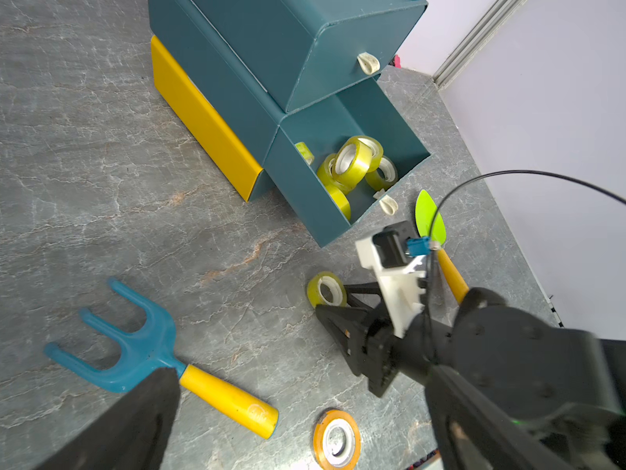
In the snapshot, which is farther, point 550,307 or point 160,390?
point 550,307

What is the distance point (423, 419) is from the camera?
34.9cm

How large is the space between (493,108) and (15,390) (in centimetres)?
96.8

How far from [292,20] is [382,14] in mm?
87

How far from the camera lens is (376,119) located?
0.362 m

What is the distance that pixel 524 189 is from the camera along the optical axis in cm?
67.0

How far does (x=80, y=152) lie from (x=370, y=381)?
1.287 ft

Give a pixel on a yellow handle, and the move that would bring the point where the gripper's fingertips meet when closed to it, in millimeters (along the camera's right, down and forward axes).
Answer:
(229, 400), offset (-74, 97, 150)

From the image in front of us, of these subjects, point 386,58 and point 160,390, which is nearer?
point 160,390

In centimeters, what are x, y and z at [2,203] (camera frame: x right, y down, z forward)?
(-30.2, -2.9, 23.8)

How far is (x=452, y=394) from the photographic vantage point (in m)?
0.081

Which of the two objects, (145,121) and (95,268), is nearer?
(95,268)

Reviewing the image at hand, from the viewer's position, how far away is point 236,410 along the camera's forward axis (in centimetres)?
24.5

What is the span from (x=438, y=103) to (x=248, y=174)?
641 mm

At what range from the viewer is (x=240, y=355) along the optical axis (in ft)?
0.926

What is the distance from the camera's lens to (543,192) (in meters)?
0.642

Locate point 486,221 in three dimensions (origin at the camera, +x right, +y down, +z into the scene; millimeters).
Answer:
(376, -27, 598)

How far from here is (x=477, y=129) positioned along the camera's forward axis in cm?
74.3
